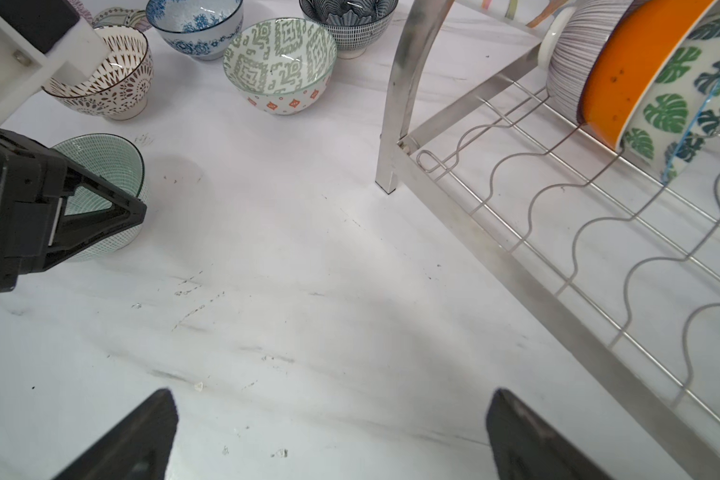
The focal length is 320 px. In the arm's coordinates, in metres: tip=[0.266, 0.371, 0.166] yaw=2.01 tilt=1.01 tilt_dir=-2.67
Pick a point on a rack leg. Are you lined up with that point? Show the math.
Rack leg: at (403, 78)
Going straight down, the gripper lands at: (336, 420)
Offset right in the picture ≈ 0.051 m
Offset up in the picture ≈ 0.183 m
Picture right, in the arm's axes = (cos(yaw), sin(yaw)) = (cos(2.01), sin(2.01)) = (-0.425, 0.905)
Picture up, in the arm's axes = (-sin(yaw), cos(yaw)) = (-0.905, -0.425)
Move = offset right × picture right + offset up × picture up = 0.051 × (-0.425, 0.905) + 0.183 × (-0.905, -0.425) = (-0.187, -0.032) m
Target = tip + move = (0.266, 0.371) + (-0.187, -0.032) = (0.079, 0.339) m
Length of the move = √((-0.187)² + (-0.032)²) = 0.190 m
Lined up (within 0.02 m)? 0.190 ≥ 0.02, so no
